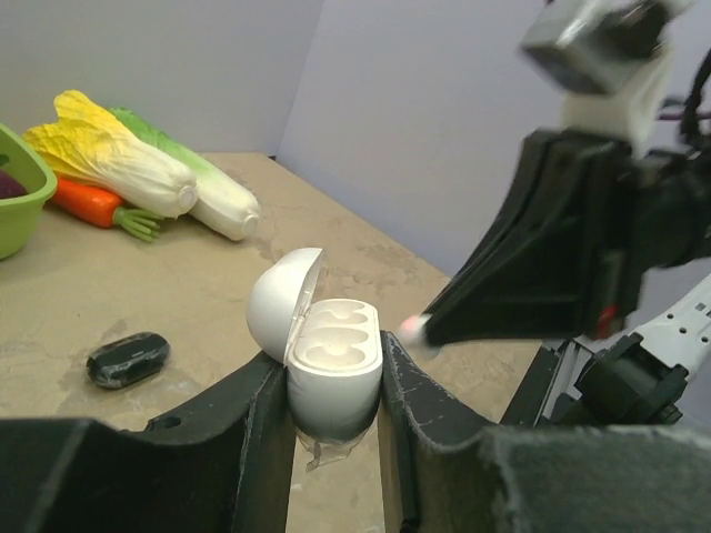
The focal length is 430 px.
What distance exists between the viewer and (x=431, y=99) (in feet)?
2.59

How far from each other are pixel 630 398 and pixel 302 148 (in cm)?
79.0

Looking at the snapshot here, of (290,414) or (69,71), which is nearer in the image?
(290,414)

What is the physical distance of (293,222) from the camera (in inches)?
28.92

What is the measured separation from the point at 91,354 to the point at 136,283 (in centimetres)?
13.1

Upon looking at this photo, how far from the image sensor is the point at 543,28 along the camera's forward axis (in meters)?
0.21

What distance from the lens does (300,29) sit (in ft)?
2.80

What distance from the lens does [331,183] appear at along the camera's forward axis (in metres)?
0.95

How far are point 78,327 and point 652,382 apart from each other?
0.54 m

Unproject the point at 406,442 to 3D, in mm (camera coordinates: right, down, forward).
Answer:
(6, 24, 61)

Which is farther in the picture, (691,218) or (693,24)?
(693,24)

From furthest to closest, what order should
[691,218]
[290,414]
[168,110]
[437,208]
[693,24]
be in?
[437,208], [168,110], [693,24], [691,218], [290,414]

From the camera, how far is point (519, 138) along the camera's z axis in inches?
28.38

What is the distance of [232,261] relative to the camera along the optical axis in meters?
0.56

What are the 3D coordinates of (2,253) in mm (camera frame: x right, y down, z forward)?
(-338, -15, 402)

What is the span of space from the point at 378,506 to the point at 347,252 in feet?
1.41

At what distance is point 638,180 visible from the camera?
0.631ft
